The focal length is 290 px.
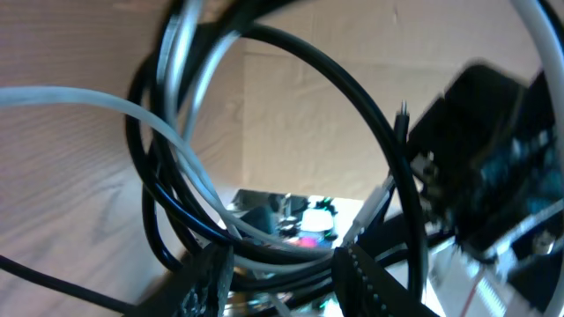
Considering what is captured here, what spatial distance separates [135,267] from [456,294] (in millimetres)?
4017

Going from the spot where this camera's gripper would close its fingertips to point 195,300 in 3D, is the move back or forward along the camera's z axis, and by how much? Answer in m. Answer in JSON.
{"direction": "back", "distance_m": 0.026}

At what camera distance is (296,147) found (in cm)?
85.6

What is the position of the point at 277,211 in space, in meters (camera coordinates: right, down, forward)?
(-0.063, 0.487, 2.637)

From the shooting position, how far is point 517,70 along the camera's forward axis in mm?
696

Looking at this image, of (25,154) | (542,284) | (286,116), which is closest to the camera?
(542,284)

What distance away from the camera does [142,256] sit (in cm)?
38.0

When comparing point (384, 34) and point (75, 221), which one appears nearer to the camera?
point (75, 221)

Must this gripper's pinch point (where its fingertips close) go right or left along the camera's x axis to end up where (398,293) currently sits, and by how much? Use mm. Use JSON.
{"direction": "right", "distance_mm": 26}

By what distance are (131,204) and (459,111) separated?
348 mm

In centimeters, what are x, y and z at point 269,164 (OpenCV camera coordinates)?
(-4.6, 1.7, 88.9)

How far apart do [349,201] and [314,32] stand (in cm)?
50.3

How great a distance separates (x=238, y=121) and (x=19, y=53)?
0.600 m

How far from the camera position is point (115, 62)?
11.30 inches

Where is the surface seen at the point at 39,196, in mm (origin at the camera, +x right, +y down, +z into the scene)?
(-191, 30, 220)

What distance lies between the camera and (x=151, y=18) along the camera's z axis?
1.097ft

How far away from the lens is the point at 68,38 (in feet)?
0.751

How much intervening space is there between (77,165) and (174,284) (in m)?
0.248

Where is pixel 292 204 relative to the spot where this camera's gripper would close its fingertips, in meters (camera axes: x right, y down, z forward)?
(0.074, 0.376, 2.467)

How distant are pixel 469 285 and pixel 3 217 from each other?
4.051 m

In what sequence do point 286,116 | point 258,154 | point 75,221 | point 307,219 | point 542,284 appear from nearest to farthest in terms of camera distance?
point 542,284 → point 75,221 → point 286,116 → point 258,154 → point 307,219

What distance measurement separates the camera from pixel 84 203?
267mm

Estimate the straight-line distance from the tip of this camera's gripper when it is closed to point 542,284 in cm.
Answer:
9.9

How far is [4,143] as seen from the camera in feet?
0.629

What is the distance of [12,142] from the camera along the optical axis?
19.6cm

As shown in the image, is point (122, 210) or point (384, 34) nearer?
point (122, 210)
